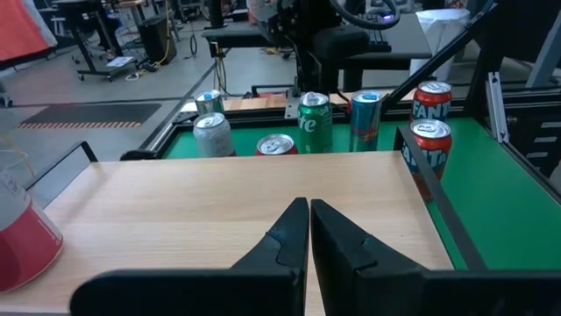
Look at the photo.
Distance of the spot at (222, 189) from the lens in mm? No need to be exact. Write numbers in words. Three hundred ten millimetres.
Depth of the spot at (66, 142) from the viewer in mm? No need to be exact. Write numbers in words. Two thousand four hundred ninety-five millimetres.
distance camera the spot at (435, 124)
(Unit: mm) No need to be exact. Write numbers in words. Four hundred twenty-five millimetres.
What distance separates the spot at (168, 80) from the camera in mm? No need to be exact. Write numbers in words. Three thousand five hundred eighty-five millimetres.
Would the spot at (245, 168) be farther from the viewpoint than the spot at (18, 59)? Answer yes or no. No.
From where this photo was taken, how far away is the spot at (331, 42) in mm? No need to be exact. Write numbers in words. Three hundred forty-six millimetres.
